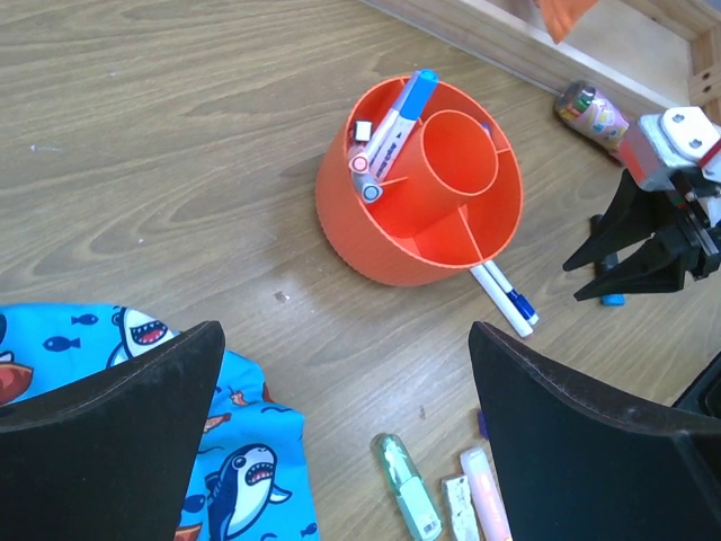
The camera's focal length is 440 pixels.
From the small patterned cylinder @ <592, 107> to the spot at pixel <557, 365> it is 49.6 centimeters.
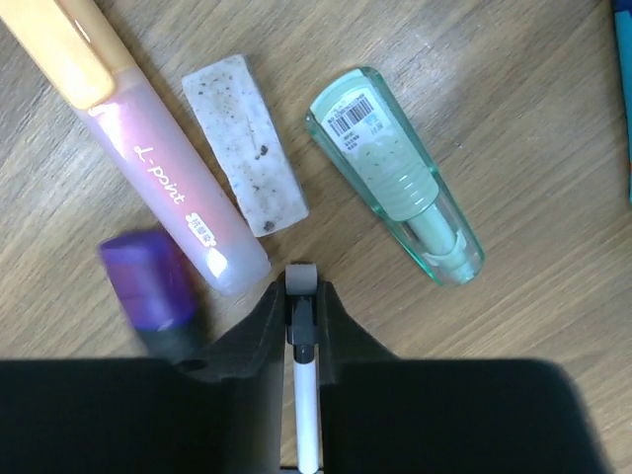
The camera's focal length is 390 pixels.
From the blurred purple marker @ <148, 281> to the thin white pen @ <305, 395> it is 7.9 centimeters.
